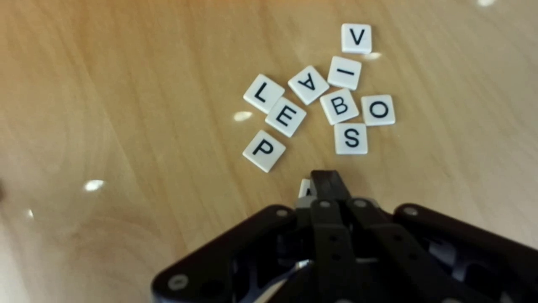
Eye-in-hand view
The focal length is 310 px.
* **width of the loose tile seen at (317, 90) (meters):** 0.020
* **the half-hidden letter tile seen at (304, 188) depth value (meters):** 0.179
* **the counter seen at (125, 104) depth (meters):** 0.184
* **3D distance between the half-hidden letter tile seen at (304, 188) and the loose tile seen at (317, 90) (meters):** 0.060
